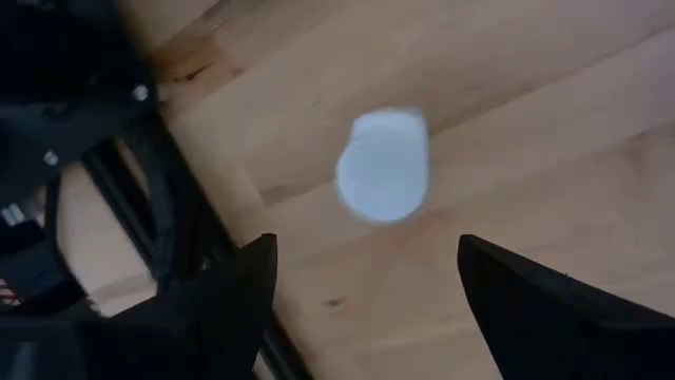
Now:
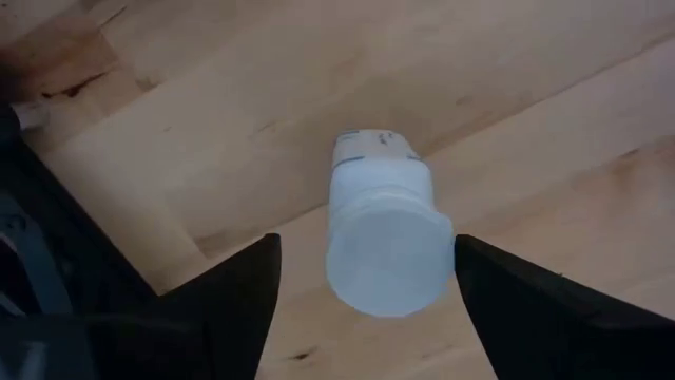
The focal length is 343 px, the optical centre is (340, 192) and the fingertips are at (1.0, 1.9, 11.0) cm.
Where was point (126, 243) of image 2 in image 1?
[213, 190]
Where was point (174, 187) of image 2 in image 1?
[248, 148]
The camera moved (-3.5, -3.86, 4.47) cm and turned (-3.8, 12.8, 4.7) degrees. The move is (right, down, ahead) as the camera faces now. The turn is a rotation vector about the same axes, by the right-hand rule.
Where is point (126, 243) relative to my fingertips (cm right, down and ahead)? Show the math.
In image 1: (213, 190)
Lens distortion: small
Corrected for the turn = (213, 190) rotated by (3.8, -12.8, -4.7) degrees = (115, 181)
Parallax in y = 181 - 243 = -62 px
Pixels from centre = 181 - 192 = -11 px
Depth = (focal length * move down - pixels from centre * move ahead) / parallax = (343 * (-3.86) - (-11) * 4.47) / (-62) = (-1323.98 - (-49.17)) / (-62) = -1274.81 / (-62) = 20.6 cm
Right of the camera ~ -13.1 cm
Down from the camera ~ 3.1 cm
From the fingertips = (right, down, depth) - fingertips = (-13.1, 3.1, 20.6) - (1.0, 1.9, 11.0) = (-14.1, 1.2, 9.6) cm
Between the fingers? no
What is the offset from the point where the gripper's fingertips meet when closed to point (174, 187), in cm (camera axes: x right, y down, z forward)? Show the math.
In image 1: (248, 148)
Lens distortion: small
Corrected for the turn = (248, 148) rotated by (3.8, -12.8, -4.7) degrees = (153, 131)
Parallax in y = 131 - 187 = -56 px
Pixels from centre = 131 - 192 = -61 px
Depth = (focal length * move down - pixels from centre * move ahead) / parallax = (343 * (-3.86) - (-61) * 4.47) / (-56) = (-1323.98 - (-272.67)) / (-56) = -1051.31 / (-56) = 18.8 cm
Right of the camera = (x - centre x) * depth / focal length = (174 - 340) * 18.8 / 343 = -9.1 cm
Down from the camera = (y - centre y) * depth / focal length = (187 - 192) * 18.8 / 343 = -0.3 cm
From the fingertips = (right, down, depth) - fingertips = (-9.1, -0.3, 18.8) - (1.0, 1.9, 11.0) = (-10.1, -2.2, 7.8) cm
Between the fingers? no
